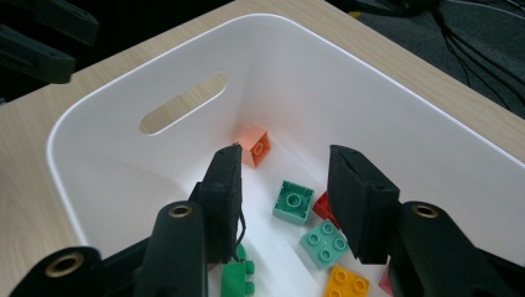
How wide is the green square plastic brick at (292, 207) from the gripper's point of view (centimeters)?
about 3.1cm
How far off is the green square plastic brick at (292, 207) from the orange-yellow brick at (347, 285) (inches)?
about 3.1in
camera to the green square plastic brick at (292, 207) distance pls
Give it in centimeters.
about 25.1cm
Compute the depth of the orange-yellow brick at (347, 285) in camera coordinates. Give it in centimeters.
about 22.6cm
